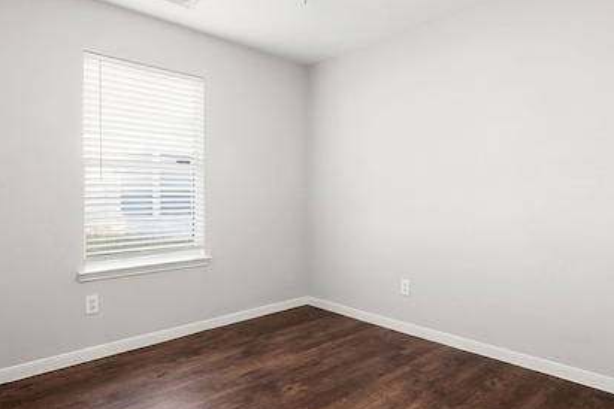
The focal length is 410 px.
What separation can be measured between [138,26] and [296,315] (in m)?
2.78

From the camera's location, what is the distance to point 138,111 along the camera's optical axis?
306 cm

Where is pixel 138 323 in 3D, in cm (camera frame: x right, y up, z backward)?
(-126, -88, -305)

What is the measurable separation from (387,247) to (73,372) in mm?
2473

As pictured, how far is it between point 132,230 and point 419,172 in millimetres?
2285

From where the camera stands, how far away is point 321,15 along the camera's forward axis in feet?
9.92

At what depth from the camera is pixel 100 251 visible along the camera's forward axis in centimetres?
291

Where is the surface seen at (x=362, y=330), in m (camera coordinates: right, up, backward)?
(0.47, -1.06, -3.43)

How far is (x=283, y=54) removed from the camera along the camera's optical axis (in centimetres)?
387

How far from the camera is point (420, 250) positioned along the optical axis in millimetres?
3282

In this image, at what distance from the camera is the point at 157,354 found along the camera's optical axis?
2.91m

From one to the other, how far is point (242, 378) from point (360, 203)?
1.85 m

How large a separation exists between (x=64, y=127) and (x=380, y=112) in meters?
2.43

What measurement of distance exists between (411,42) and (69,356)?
11.2 ft

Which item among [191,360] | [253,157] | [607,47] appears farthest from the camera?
[253,157]

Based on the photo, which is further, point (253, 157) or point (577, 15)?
point (253, 157)

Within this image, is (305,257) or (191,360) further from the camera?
(305,257)

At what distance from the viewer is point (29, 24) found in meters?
2.53

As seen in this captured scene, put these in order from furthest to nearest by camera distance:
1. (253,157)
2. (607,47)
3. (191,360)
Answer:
(253,157), (191,360), (607,47)

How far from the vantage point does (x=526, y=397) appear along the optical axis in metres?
2.29

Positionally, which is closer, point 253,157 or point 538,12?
point 538,12

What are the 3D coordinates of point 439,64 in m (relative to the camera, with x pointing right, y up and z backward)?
(1.03, 1.08, -3.11)
